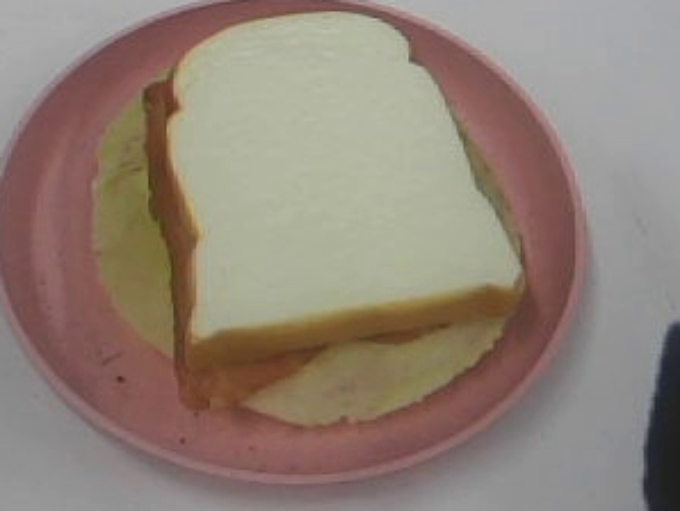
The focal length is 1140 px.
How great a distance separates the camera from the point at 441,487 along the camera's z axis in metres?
0.38

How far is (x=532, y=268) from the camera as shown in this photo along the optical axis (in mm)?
403

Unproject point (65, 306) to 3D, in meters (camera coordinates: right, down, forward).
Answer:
(-0.094, 0.017, 0.393)

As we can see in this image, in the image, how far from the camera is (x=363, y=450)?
36.7cm

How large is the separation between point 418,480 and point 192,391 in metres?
0.08

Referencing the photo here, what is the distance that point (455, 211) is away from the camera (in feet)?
1.22

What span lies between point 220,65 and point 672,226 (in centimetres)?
18.0

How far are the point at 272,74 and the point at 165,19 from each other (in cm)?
6.8

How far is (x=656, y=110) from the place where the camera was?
0.47 metres

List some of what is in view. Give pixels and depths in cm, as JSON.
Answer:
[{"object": "sandwich", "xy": [318, 195], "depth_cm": 37.3}, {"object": "round pink plate", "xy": [51, 272], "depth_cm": 39.9}]

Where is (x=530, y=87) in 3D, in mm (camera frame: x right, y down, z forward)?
(80, -70, 474)

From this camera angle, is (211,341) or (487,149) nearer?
(211,341)

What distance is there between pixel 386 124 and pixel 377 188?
2.7 cm

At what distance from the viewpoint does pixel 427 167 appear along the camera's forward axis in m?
0.38

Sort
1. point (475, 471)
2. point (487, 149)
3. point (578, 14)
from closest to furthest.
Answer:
1. point (475, 471)
2. point (487, 149)
3. point (578, 14)

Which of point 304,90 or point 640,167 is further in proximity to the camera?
point 640,167

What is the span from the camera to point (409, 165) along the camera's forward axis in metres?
0.38

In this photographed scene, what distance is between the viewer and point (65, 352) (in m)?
0.38
